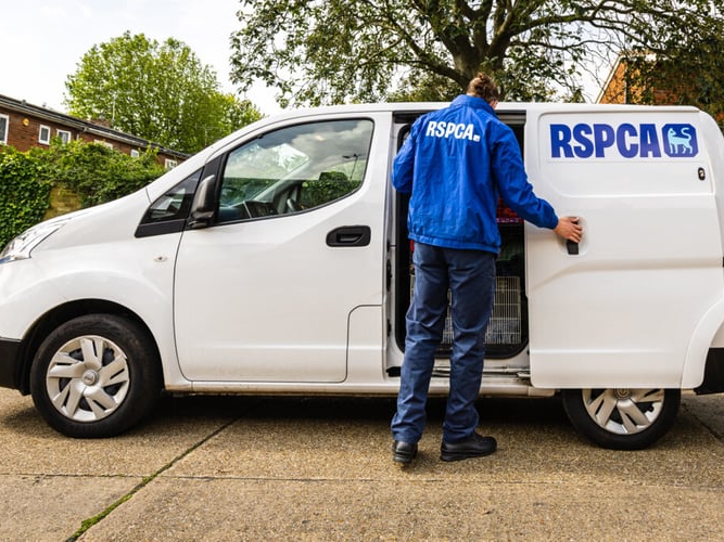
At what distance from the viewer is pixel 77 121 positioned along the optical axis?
104 ft

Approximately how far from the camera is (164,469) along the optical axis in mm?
3181

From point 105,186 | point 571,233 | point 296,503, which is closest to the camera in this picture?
point 296,503

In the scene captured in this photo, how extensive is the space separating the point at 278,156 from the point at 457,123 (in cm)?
116

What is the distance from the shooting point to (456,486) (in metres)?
2.99

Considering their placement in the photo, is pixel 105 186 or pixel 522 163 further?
pixel 105 186

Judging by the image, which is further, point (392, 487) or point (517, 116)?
point (517, 116)

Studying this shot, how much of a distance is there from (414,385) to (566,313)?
92 cm

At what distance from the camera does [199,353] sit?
12.0 feet

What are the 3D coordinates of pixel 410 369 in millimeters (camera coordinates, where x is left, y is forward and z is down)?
(-244, 3260, 492)

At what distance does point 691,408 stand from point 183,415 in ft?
11.6

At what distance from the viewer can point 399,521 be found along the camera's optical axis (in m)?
2.59

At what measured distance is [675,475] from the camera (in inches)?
124

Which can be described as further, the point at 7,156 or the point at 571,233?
the point at 7,156

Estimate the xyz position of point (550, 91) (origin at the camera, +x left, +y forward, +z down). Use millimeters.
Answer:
(-3666, 12644, -3486)

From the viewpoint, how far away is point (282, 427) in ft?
13.1

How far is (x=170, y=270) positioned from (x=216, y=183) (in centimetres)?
56

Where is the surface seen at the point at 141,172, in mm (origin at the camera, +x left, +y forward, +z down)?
(3737, 11044, -1666)

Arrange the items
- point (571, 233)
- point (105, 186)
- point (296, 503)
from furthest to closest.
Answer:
point (105, 186) → point (571, 233) → point (296, 503)

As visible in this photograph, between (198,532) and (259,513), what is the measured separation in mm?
281

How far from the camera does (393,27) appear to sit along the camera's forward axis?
1286cm

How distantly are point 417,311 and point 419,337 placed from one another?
0.13 m

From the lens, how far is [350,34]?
41.8 ft
